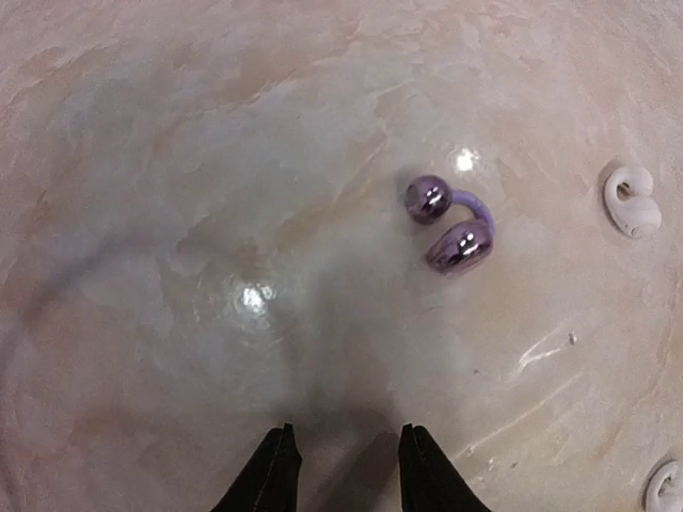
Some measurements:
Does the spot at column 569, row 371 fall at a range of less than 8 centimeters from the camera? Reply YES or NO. NO
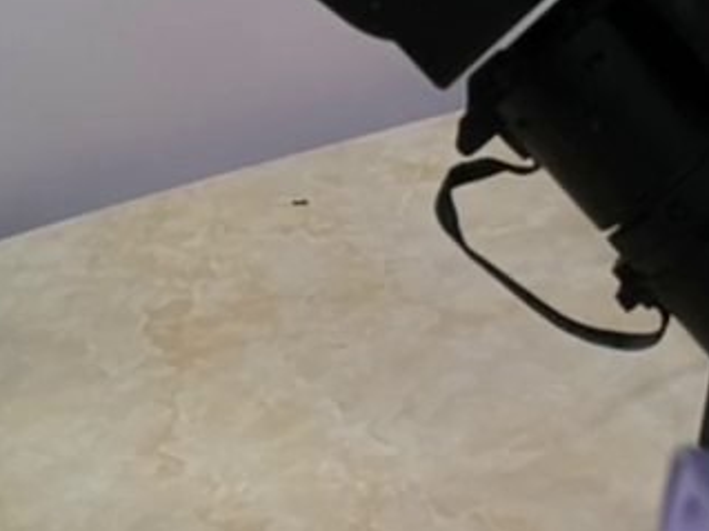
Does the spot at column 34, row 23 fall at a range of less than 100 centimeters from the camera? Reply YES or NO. YES
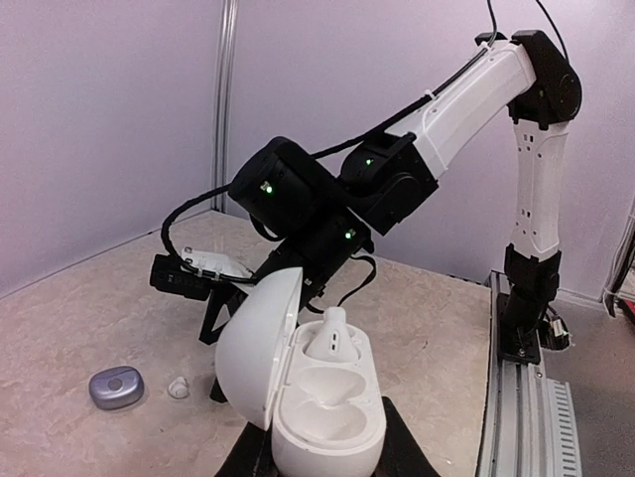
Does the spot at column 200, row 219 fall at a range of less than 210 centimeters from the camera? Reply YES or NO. YES
